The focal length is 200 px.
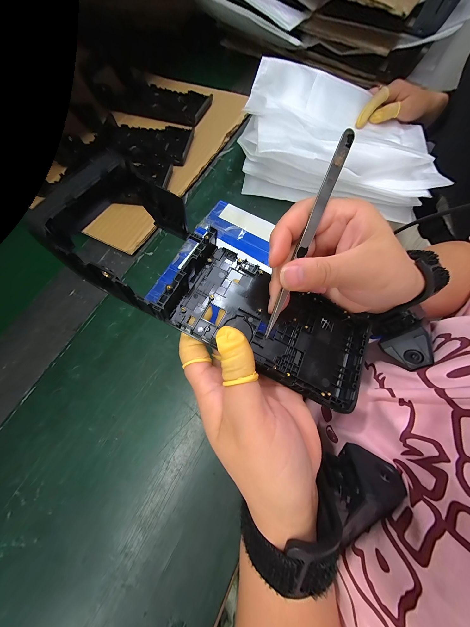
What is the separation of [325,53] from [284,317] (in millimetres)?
586

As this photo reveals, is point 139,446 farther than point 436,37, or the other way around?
point 436,37

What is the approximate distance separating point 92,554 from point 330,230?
1.091 ft

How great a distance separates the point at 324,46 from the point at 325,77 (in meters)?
0.133

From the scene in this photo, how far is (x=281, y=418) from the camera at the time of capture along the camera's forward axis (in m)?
0.102

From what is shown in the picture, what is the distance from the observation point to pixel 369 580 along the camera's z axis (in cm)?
11.8

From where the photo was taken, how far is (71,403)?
215 mm

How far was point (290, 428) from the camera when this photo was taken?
101 millimetres

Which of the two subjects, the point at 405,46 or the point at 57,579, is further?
the point at 405,46

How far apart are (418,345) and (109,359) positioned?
0.975 ft

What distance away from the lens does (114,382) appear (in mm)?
222

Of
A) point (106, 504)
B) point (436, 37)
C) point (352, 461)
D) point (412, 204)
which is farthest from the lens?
point (436, 37)

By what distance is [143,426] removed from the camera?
8.23 inches

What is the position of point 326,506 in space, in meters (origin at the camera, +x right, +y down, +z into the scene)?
(0.053, 0.112, 0.115)

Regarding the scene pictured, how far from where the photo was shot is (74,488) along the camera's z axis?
19.3 cm

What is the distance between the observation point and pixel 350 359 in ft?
0.494

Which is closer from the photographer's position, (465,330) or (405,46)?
(465,330)

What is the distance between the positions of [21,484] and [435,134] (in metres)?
0.835

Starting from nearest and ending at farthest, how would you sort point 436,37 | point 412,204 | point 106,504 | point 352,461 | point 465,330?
point 352,461 < point 465,330 < point 106,504 < point 412,204 < point 436,37

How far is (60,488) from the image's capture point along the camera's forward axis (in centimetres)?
19.0

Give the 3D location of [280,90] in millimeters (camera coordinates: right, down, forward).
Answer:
(72, -354, 316)

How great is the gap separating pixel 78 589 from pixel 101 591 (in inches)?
0.78

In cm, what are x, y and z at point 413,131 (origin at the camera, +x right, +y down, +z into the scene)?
(31.4, -32.1, 35.1)
